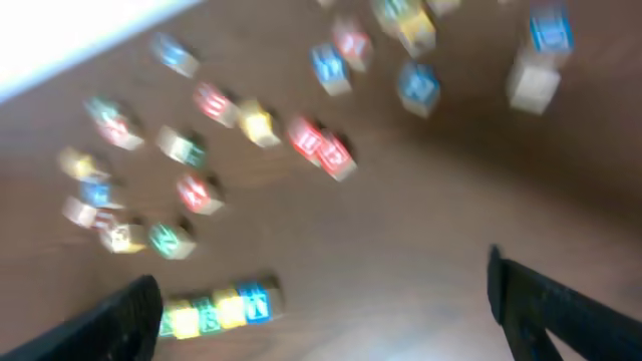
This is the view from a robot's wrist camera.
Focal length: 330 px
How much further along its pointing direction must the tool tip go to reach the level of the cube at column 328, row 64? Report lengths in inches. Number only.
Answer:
13.3
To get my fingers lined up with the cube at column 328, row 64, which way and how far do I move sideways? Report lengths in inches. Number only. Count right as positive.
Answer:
+0.4
